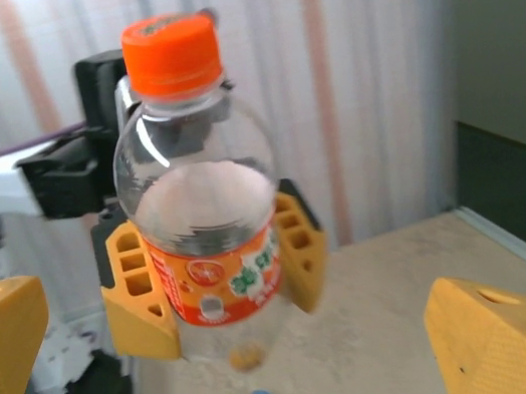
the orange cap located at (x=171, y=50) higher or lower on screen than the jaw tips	Higher.
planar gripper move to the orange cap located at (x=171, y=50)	Left by 2 centimetres, then up by 5 centimetres.
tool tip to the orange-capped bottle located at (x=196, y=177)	5 centimetres.
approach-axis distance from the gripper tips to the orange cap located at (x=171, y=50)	5 centimetres.
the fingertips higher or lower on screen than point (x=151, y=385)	Higher.
